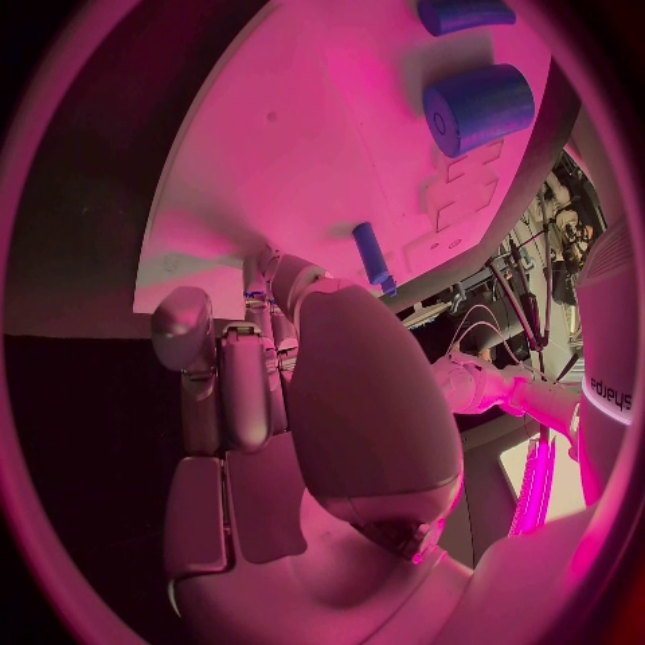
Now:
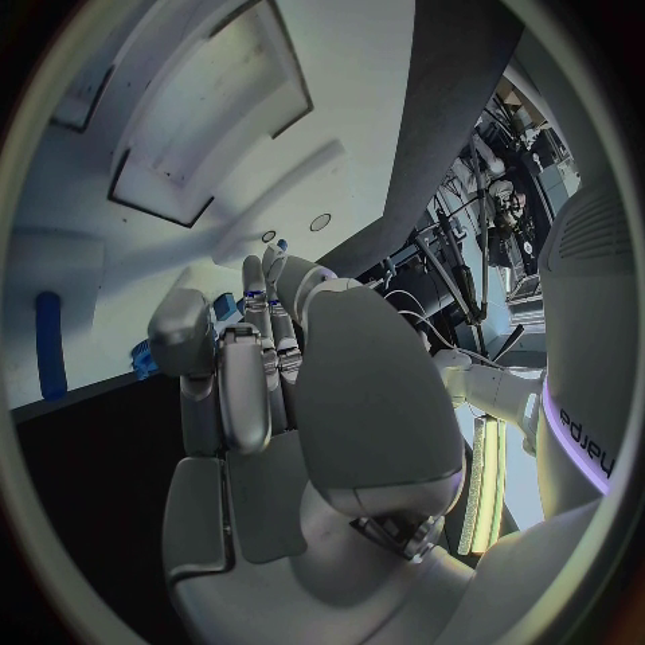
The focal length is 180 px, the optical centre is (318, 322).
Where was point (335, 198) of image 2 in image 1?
[466, 231]
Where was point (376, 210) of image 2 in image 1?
[477, 239]
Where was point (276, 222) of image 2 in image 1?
[441, 238]
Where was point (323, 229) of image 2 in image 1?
[451, 247]
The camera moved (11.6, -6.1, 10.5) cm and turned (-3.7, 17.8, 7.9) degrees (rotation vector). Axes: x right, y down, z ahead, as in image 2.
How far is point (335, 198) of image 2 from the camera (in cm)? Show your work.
Match in image 1: (466, 231)
Lens distortion: too large to triangulate
Estimated depth ≈ 14.2 cm
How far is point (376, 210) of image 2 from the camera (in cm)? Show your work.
Match in image 1: (477, 239)
Lens distortion: too large to triangulate
Estimated depth ≈ 22.0 cm
